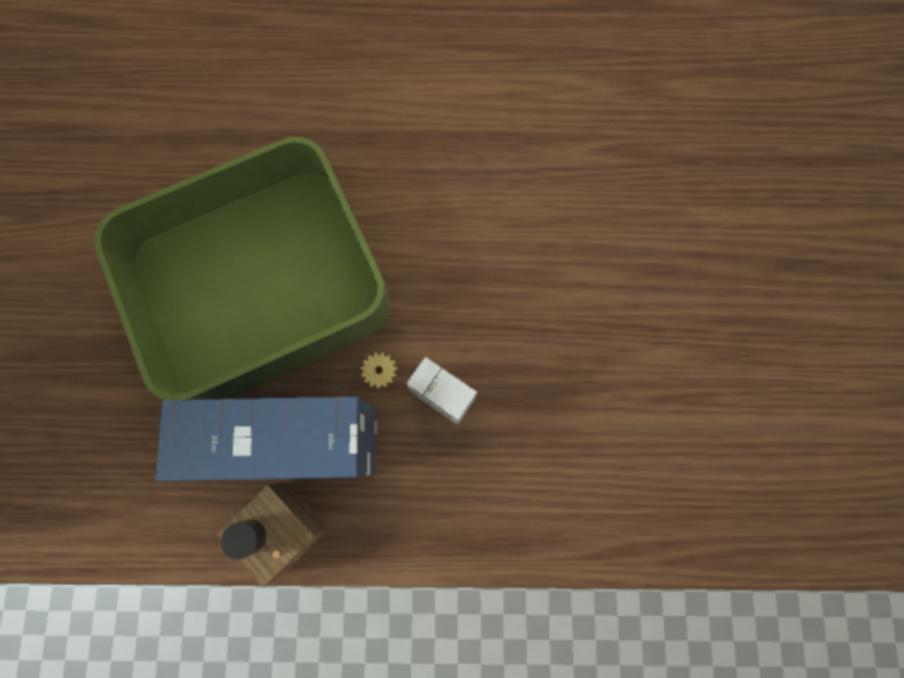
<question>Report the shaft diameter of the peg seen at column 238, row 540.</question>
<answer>approx. 3.5 cm</answer>
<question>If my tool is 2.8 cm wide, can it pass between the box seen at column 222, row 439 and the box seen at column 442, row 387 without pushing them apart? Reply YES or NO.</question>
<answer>YES</answer>
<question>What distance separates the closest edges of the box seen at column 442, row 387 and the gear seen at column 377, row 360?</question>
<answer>approx. 2.7 cm</answer>
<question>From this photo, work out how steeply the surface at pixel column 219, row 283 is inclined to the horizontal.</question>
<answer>approx. 0 deg</answer>
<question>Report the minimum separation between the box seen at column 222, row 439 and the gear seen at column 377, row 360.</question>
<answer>approx. 2.4 cm</answer>
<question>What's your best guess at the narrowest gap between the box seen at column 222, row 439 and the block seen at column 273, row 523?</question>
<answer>approx. 0.8 cm</answer>
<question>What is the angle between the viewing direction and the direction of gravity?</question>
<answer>approx. 12 deg</answer>
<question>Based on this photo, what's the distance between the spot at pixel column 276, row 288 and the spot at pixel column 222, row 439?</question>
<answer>approx. 23.4 cm</answer>
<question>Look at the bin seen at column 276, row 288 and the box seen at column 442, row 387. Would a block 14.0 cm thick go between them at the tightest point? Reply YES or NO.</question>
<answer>NO</answer>
